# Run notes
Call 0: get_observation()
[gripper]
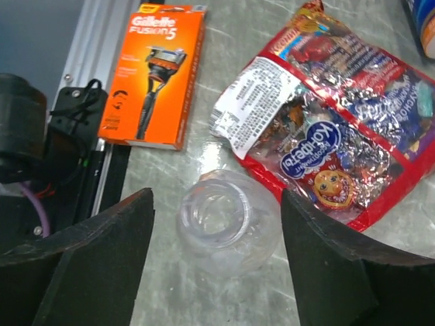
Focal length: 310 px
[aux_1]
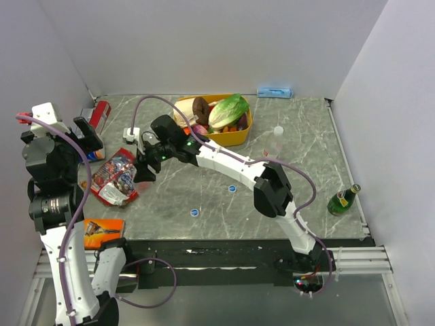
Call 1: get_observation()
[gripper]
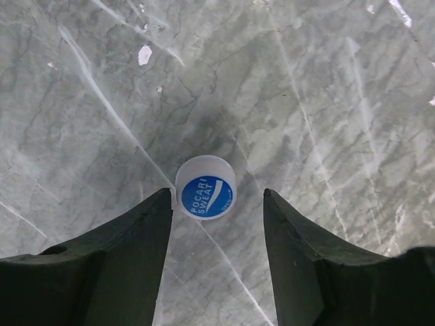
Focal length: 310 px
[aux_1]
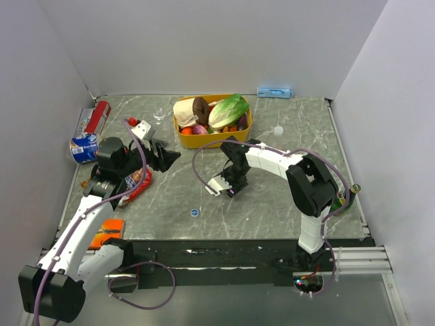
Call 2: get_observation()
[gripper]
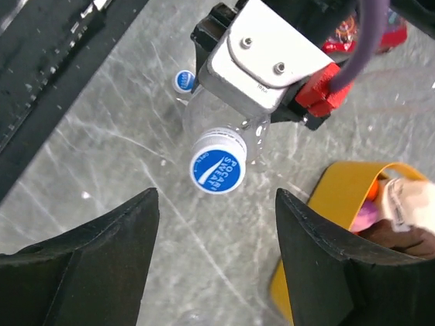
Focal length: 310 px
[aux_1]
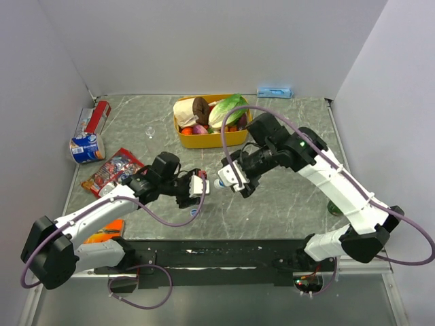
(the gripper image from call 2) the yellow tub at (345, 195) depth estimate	45.4cm
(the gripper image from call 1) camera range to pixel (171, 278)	19.5cm
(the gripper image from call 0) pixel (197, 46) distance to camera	38.0cm
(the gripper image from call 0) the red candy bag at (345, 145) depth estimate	28.1cm
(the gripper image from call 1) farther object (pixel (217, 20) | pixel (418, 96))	Pixel (418, 96)
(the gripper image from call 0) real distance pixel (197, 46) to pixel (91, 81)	14.1cm
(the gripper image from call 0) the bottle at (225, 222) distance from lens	31.1cm
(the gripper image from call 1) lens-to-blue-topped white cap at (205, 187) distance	13.3cm
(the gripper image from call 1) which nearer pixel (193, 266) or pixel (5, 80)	Pixel (5, 80)
